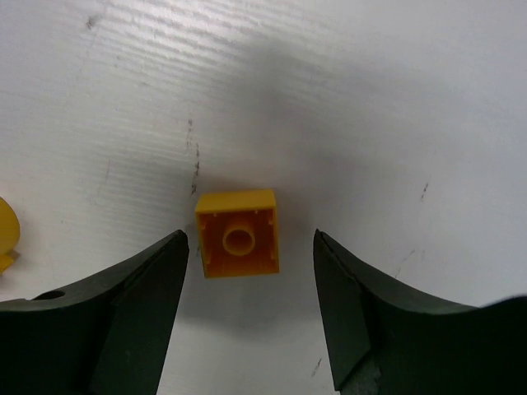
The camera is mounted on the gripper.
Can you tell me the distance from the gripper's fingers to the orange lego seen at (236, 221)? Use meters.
The orange lego seen at (236, 221) lies roughly 0.022 meters from the fingertips.
